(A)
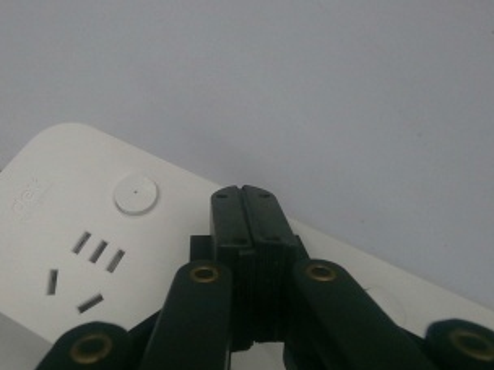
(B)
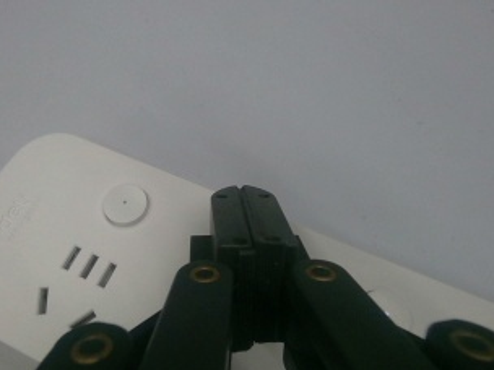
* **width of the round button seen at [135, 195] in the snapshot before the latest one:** 0.5 inches
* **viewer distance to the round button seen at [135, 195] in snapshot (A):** 4.6 inches
